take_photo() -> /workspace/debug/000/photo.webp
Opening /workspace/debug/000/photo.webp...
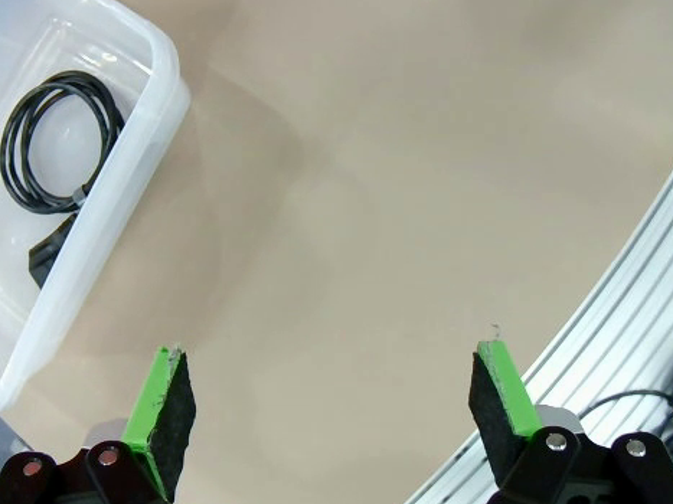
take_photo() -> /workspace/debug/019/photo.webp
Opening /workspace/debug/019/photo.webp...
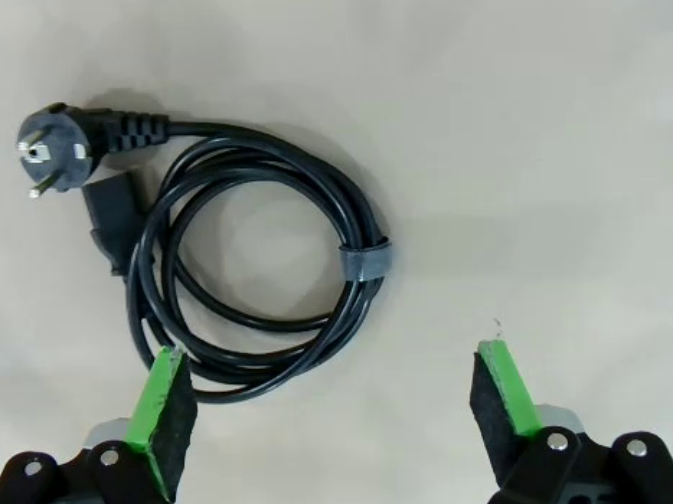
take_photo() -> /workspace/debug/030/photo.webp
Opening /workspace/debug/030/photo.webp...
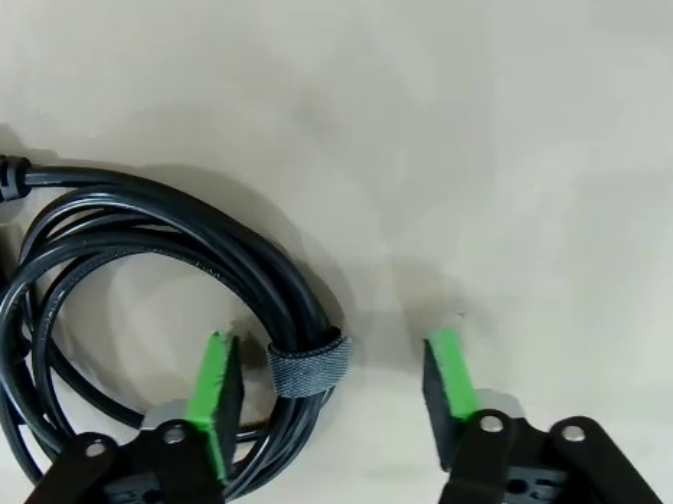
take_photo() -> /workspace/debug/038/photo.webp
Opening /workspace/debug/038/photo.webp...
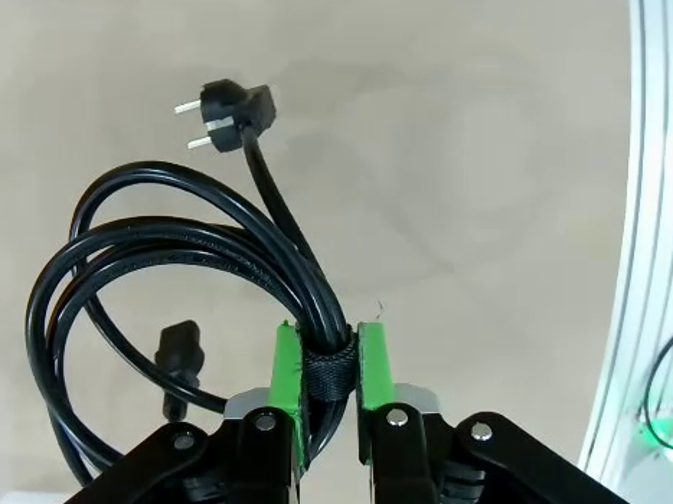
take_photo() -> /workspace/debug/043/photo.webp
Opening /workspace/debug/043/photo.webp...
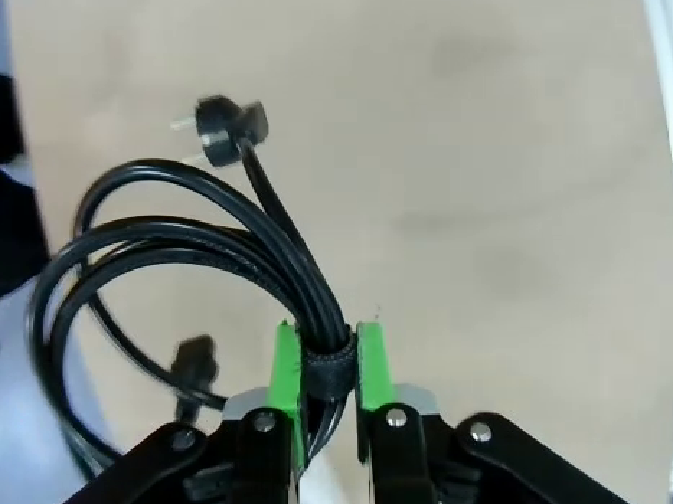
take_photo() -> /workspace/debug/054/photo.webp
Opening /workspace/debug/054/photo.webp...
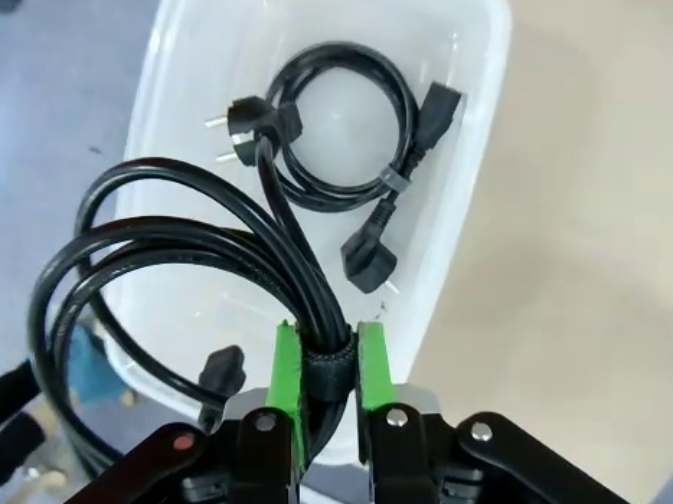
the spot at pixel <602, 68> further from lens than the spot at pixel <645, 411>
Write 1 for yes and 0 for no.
0
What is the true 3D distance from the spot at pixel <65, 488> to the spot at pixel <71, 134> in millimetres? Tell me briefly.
Somewhere around 1457mm.
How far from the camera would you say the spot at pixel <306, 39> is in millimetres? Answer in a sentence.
The camera is 381mm from the spot at pixel <306, 39>.
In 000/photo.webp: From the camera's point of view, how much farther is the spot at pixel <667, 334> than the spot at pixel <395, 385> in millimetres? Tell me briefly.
Roughly 132mm.
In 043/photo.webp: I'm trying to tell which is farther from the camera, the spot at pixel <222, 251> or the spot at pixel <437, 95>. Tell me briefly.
Probably the spot at pixel <437, 95>.
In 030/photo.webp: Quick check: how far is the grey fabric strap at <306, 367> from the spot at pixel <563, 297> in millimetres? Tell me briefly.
Looks like 83mm.
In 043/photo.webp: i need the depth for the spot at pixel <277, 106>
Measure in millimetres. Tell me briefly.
Depth: 422mm.
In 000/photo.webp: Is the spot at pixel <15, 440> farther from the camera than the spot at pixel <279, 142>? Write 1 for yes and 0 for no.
1
